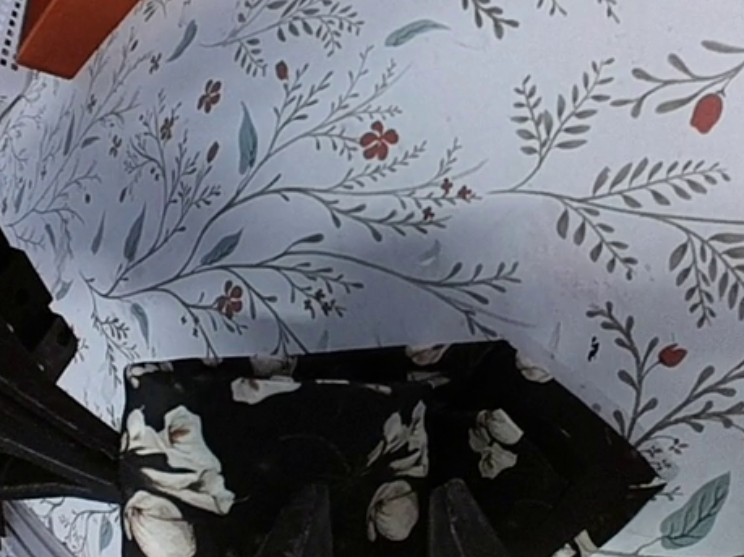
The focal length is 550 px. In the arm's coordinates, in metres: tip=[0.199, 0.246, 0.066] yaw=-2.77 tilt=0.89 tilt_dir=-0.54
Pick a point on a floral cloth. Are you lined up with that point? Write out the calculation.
Floral cloth: at (224, 441)
Spot straight below the gripper: (392, 497)
Offset right in the image ≈ -0.021 m
Offset up in the image ≈ 0.012 m
Image right, in the arm's axes = (cos(yaw), sin(yaw)) = (cos(-2.77), sin(-2.77)) = (-0.932, -0.363)
Image up, in the arm's axes = (-sin(yaw), cos(yaw)) = (0.363, -0.932)
Move = offset right · image right + offset up · image up = -0.021 · (-0.932, -0.363) + 0.012 · (0.363, -0.932) = (0.024, -0.004) m
New position = tip + move = (0.199, 0.246) + (0.024, -0.004) = (0.223, 0.242) m
Length of the move = √(0.024² + (-0.004)²) = 0.024 m
Lined up (within 0.02 m)? 0.024 ≥ 0.02, so no
